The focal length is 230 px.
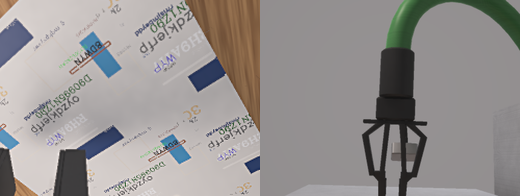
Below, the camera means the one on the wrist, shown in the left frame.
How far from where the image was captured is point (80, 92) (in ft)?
0.34

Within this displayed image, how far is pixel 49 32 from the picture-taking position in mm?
89

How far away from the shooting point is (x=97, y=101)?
0.11 meters

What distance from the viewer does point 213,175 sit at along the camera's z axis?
14.2cm

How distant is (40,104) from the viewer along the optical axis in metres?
0.10

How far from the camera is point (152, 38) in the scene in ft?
0.32

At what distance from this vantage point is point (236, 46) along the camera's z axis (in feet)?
0.47

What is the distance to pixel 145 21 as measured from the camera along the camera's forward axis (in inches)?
3.72

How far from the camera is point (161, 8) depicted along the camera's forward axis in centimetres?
9.4
